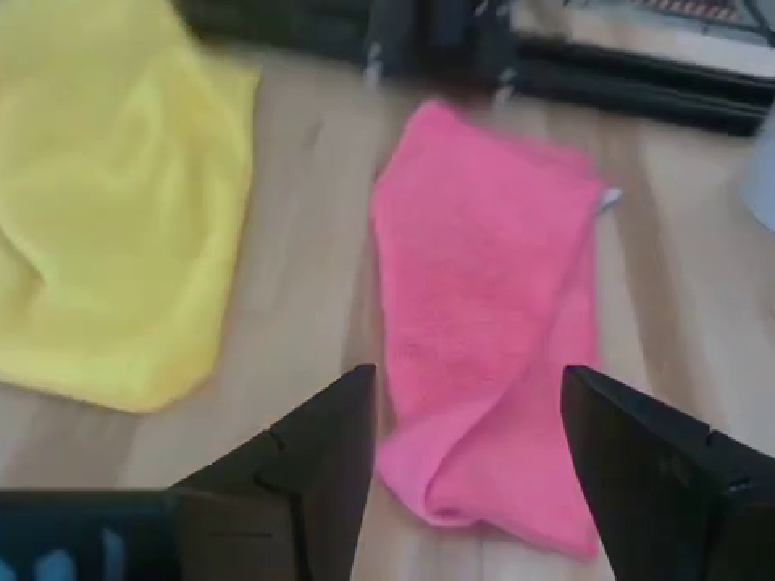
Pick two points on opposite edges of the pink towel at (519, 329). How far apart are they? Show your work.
Actual size ≈ 12.5 cm
Opposite edges: (385, 326), (595, 331)
Apparent size = √((595 − 385)² + (331 − 326)²) = 210 px
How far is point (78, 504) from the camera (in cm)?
3.5
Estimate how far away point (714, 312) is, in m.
0.342
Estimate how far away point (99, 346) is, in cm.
24.8
